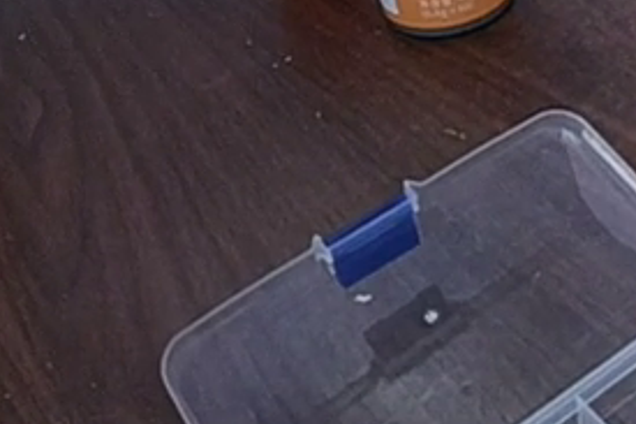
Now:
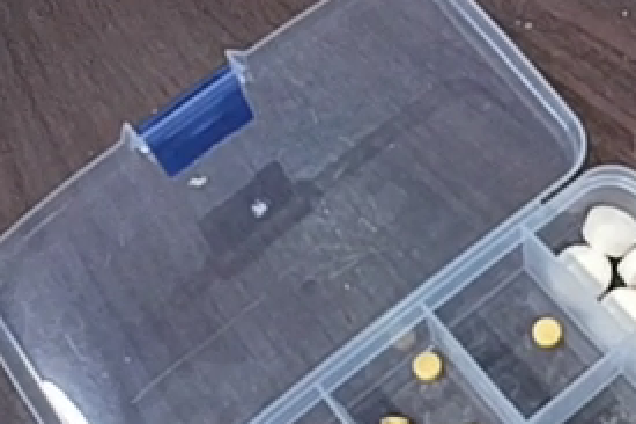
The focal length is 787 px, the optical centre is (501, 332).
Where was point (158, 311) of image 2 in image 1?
[326, 406]
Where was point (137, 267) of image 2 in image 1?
[306, 368]
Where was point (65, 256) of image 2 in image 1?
[236, 355]
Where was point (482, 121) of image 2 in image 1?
[616, 255]
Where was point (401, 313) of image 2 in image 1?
[556, 408]
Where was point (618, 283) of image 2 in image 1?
out of view
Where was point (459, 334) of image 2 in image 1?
out of view
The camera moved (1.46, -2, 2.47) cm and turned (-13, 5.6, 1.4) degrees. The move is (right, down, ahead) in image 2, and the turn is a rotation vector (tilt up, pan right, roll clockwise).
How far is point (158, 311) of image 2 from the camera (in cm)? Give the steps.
Match in image 1: (326, 406)
Lens distortion: too large to triangulate
Depth by eye ≈ 17.2 cm
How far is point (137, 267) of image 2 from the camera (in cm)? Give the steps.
Match in image 1: (306, 368)
Lens distortion: too large to triangulate
Depth by eye ≈ 17.7 cm
